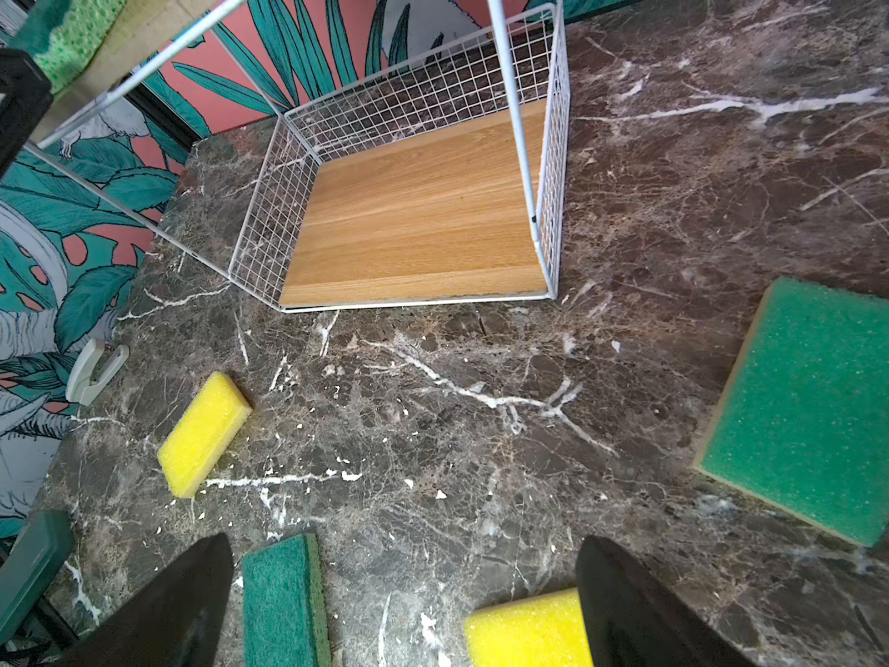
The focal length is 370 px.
For the fingers to point straight at the paler green sponge at (62, 33), how much horizontal and vertical travel is needed? Answer: left 166 millimeters and up 134 millimeters
For the fingers to point straight at the bottom board at (414, 225), how much horizontal and vertical travel is needed? Answer: right 18 millimeters and up 19 millimeters
How far to the left or right of where the gripper is pointing is the yellow sponge at (218, 411)? Answer: left 196 millimeters
The paler green sponge at (62, 33): still ahead of the fingertips after they advance 400 millimeters in the direction they face? Yes or no? Answer: no
From the fingertips, how far forward (along the gripper axis) is the bottom board at (414, 225)? Answer: about 322 millimeters
